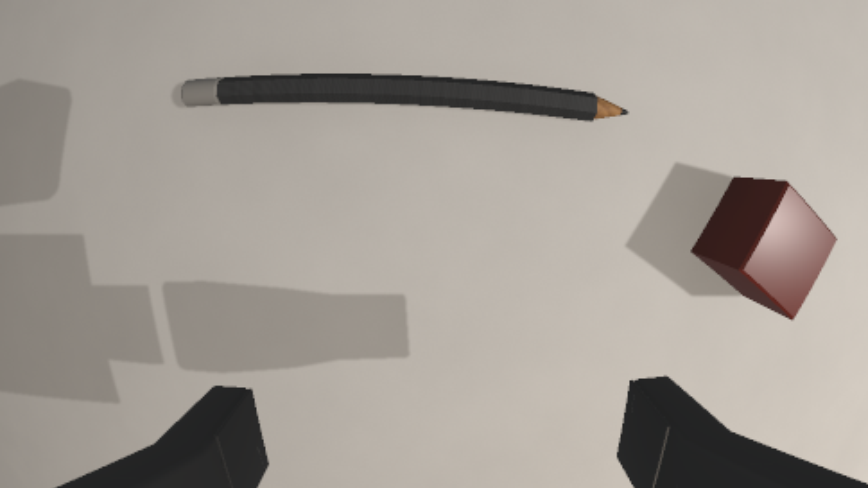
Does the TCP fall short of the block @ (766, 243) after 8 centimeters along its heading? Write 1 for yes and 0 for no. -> 0
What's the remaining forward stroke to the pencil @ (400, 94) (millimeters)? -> Something like 58 millimeters.
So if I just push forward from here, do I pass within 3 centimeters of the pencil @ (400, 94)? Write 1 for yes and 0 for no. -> 0
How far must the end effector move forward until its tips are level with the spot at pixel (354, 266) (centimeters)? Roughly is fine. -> Estimated 7 centimeters.
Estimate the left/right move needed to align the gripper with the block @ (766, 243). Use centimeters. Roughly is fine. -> Best guess: 10 centimeters to the right.
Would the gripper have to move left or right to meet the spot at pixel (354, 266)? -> For the spot at pixel (354, 266), it's left.
